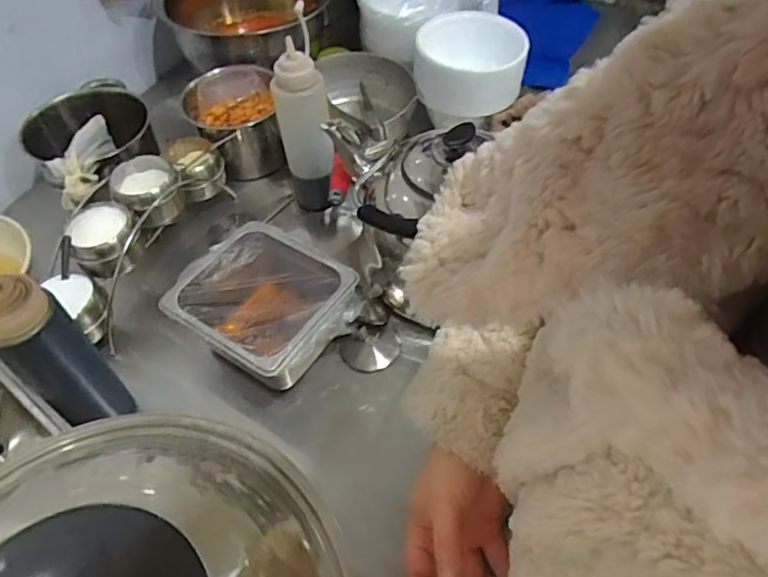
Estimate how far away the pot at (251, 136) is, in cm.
87.9
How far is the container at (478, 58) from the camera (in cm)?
87.5
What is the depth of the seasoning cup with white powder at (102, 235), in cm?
69.5
